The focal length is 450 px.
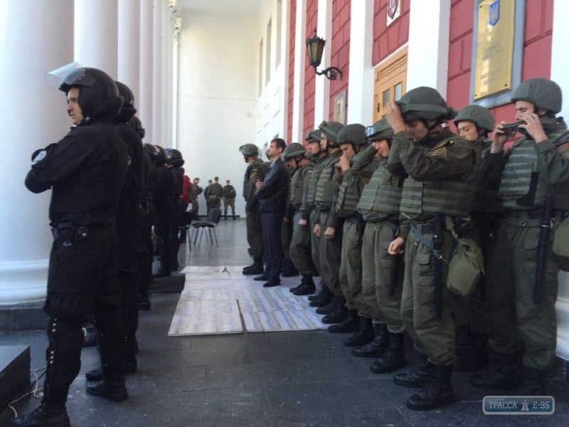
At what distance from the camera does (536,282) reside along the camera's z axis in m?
2.43

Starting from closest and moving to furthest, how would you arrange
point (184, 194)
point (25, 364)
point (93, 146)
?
1. point (93, 146)
2. point (25, 364)
3. point (184, 194)

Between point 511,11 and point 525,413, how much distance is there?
9.22 feet

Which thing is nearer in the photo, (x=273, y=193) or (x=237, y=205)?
(x=273, y=193)

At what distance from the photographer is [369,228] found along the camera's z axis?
320cm

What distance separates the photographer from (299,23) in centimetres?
1034

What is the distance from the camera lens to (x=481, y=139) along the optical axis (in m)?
3.08

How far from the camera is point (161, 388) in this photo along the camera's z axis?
2.65 m

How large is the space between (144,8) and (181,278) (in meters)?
6.98

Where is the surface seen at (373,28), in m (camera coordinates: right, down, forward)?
(1.25, -2.62, 6.41)

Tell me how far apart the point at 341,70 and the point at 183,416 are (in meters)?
6.46

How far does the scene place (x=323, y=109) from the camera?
8266 millimetres

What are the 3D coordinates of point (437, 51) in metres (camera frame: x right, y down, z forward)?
(1.47, -1.55, 4.35)

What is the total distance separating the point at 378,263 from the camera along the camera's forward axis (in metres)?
3.05

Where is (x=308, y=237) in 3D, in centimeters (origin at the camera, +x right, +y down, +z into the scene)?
(26, 26, 498)

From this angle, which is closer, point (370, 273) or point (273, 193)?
point (370, 273)

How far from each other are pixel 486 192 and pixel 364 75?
3.97 metres

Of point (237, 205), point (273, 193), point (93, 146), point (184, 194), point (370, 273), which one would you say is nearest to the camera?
point (93, 146)

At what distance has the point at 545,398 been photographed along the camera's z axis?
2.47m

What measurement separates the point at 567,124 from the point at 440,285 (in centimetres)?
137

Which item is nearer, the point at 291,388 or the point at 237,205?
the point at 291,388

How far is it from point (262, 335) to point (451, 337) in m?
1.64

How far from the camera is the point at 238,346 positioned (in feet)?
11.2
